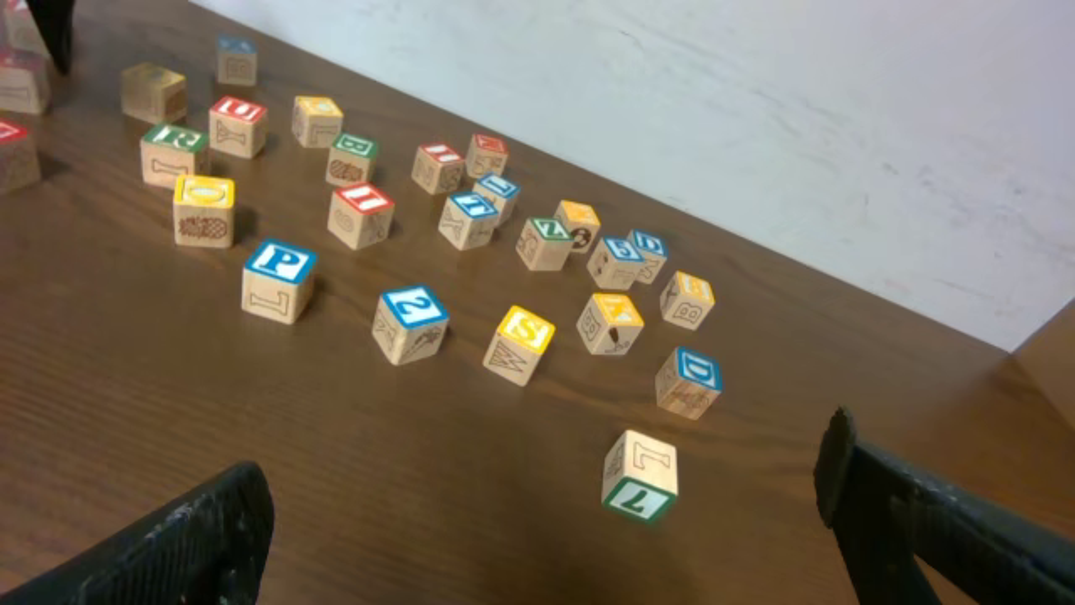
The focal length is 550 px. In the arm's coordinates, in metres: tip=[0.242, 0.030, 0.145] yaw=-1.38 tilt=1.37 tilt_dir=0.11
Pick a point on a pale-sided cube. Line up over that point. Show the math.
Pale-sided cube: at (640, 479)
Where the gripper would land: below the picture
Error right in the picture ≈ 0.101 m
Error up in the picture ≈ 0.109 m
Picture right, in the arm's axes = (cos(yaw), sin(yaw)) = (cos(-1.38), sin(-1.38)) = (0.190, -0.982)
Picture up, in the arm's axes = (-sin(yaw), cos(yaw)) = (0.982, 0.190)
Move = error right × picture right + error up × picture up = 0.101 × (0.190, -0.982) + 0.109 × (0.982, 0.190) = (0.126, -0.078) m
New position = tip + move = (0.242, 0.030) + (0.126, -0.078) = (0.368, -0.048) m
Distance to move = √(0.126² + (-0.078)²) = 0.148 m
Lined up before moving (within 0.02 m)? 0.148 ≥ 0.02, so no
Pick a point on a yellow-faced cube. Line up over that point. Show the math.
Yellow-faced cube: at (524, 333)
Where the gripper would land: below the picture
Error right in the picture ≈ 0.036 m
Error up in the picture ≈ 0.189 m
Picture right, in the arm's axes = (cos(yaw), sin(yaw)) = (cos(-1.38), sin(-1.38)) = (0.190, -0.982)
Picture up, in the arm's axes = (-sin(yaw), cos(yaw)) = (0.982, 0.190)
Move = error right × picture right + error up × picture up = 0.036 × (0.190, -0.982) + 0.189 × (0.982, 0.190) = (0.192, 0.001) m
New position = tip + move = (0.242, 0.030) + (0.192, 0.001) = (0.434, 0.031) m
Distance to move = √(0.192² + 0.001²) = 0.192 m
Lined up before moving (within 0.02 m)? 0.192 ≥ 0.02, so no
